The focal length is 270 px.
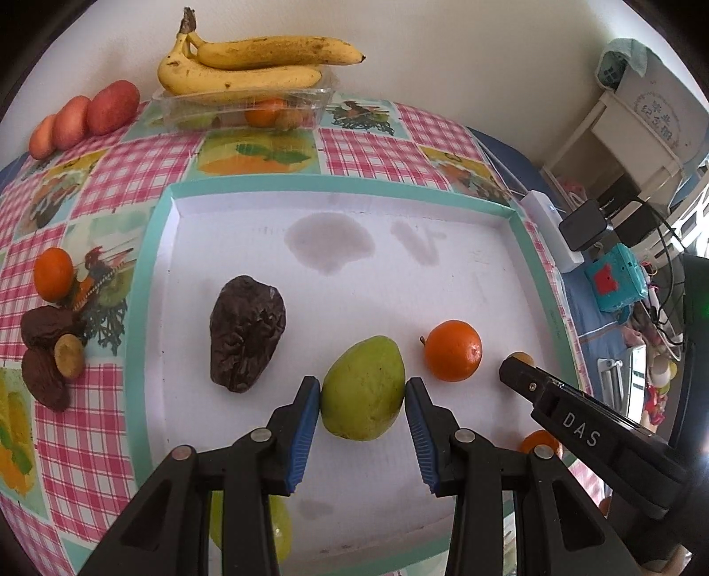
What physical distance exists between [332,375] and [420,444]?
4.9cm

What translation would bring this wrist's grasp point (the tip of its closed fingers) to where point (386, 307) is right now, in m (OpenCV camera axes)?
(0.018, -0.038, 0.043)

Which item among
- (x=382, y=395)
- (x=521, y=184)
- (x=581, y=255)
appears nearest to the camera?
(x=382, y=395)

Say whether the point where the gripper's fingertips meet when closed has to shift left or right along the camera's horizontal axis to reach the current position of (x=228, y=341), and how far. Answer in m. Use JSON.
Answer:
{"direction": "left", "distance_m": 0.060}

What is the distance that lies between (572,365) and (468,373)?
12.1 cm

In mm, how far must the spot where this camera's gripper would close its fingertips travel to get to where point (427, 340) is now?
51

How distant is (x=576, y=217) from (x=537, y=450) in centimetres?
31.8

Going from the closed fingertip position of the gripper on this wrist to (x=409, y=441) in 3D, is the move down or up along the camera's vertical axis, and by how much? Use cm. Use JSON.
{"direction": "down", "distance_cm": 4.1}

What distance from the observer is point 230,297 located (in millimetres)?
117

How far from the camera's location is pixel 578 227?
24.1cm

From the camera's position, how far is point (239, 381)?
117mm

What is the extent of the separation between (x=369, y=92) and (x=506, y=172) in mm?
244

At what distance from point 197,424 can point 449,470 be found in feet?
0.40

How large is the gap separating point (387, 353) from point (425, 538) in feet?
0.40

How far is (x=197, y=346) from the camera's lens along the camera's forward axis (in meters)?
0.13

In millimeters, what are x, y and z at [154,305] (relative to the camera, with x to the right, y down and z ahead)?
(-117, -4, 123)

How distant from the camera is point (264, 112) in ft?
0.68

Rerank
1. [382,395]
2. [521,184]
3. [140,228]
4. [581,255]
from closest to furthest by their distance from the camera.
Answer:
[382,395], [140,228], [581,255], [521,184]

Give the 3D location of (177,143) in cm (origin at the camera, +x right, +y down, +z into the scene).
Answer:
(-18.3, -16.9, 18.9)

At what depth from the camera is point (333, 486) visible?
124 mm

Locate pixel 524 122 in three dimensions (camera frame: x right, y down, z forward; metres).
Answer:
(0.333, -0.380, 0.371)

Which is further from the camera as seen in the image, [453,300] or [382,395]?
[453,300]

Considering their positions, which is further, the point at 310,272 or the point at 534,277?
the point at 534,277

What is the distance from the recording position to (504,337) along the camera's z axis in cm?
19.5

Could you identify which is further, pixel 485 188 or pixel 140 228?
pixel 485 188

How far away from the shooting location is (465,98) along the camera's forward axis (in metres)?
0.33

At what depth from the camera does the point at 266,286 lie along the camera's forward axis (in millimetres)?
125
